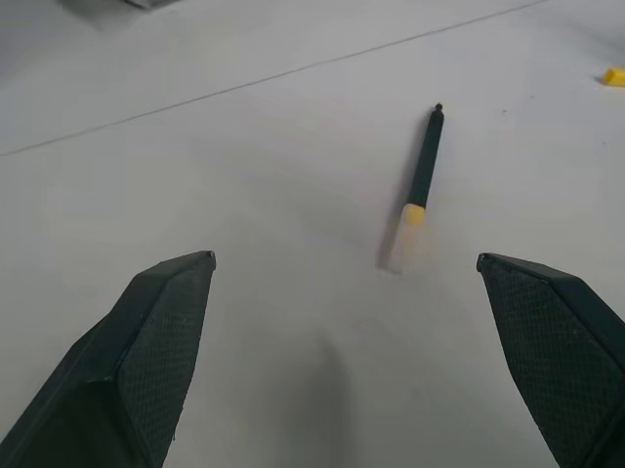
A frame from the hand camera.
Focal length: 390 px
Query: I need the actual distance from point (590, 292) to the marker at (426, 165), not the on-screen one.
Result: 14 cm
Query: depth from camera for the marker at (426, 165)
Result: 21 cm
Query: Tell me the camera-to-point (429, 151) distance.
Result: 21 cm
